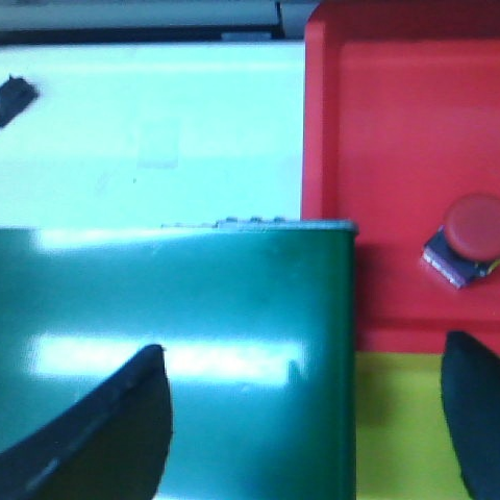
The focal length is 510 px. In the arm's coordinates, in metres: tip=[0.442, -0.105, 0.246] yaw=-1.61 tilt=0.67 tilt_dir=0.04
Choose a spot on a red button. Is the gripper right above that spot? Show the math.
Red button: at (480, 221)
Spot straight below the gripper: (331, 392)
Gap right in the image ≈ 0.083 m
Gap up in the image ≈ 0.084 m
Image right, in the arm's axes = (cos(yaw), sin(yaw)) = (cos(-1.61), sin(-1.61)) = (-0.039, -0.999)
Image up, in the arm's axes = (-sin(yaw), cos(yaw)) = (0.999, -0.039)
Move = gap right × image right + gap up × image up = 0.083 × (-0.039, -0.999) + 0.084 × (0.999, -0.039) = (0.081, -0.086) m
Goal = tip + move = (0.442, -0.105) + (0.081, -0.086) = (0.523, -0.191) m
Length of the move = √(0.081² + (-0.086)²) = 0.118 m
Lined up (within 0.02 m)? 0.118 ≥ 0.02, so no
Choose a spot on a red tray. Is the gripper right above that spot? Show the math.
Red tray: at (439, 101)
Spot straight below the gripper: (331, 392)
Gap right in the image ≈ 0.085 m
Gap up in the image ≈ 0.203 m
Image right, in the arm's axes = (cos(yaw), sin(yaw)) = (cos(-1.61), sin(-1.61)) = (-0.039, -0.999)
Image up, in the arm's axes = (-sin(yaw), cos(yaw)) = (0.999, -0.039)
Move = gap right × image right + gap up × image up = 0.085 × (-0.039, -0.999) + 0.203 × (0.999, -0.039) = (0.199, -0.093) m
Goal = tip + move = (0.442, -0.105) + (0.199, -0.093) = (0.641, -0.198) m
Length of the move = √(0.199² + (-0.093)²) = 0.220 m
Lined up (within 0.02 m)? 0.220 ≥ 0.02, so no
